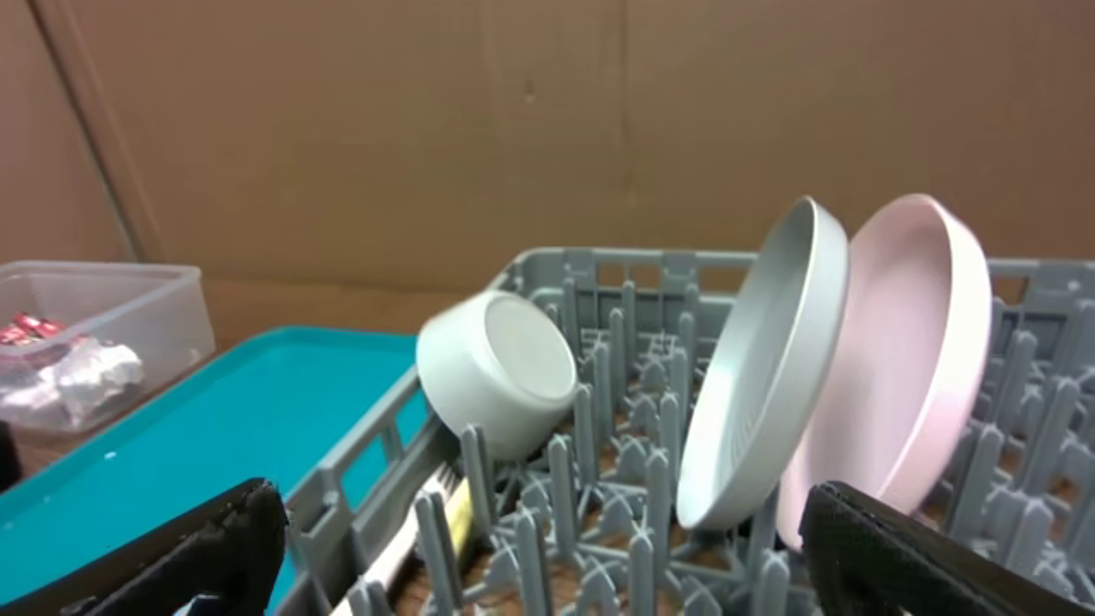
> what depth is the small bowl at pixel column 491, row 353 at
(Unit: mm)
338mm
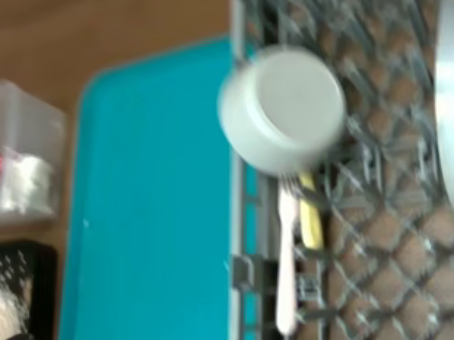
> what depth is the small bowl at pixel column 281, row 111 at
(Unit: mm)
404mm
